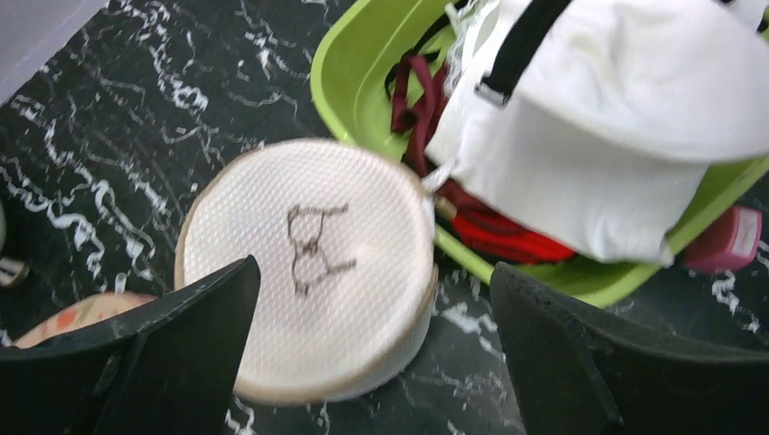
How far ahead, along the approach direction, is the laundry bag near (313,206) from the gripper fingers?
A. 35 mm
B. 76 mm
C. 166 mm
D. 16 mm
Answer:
B
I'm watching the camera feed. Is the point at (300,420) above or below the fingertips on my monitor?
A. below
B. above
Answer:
A
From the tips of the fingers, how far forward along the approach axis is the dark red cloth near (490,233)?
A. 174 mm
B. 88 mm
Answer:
B
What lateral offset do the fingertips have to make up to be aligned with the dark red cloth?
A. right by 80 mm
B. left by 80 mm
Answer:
A
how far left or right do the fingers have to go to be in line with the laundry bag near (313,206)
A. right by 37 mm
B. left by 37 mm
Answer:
B
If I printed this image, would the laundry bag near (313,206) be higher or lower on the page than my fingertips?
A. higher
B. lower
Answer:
A
